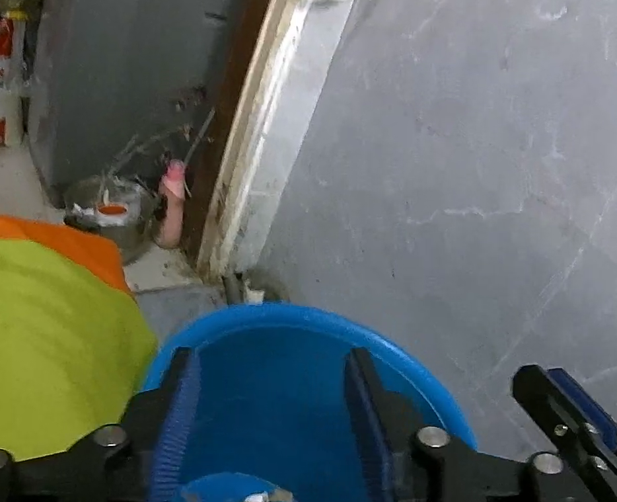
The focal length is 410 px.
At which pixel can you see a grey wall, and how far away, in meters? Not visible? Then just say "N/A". column 562, row 139, 0.47 m
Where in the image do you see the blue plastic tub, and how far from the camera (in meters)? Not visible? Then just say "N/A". column 424, row 397, 0.35 m
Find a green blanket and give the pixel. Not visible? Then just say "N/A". column 27, row 338
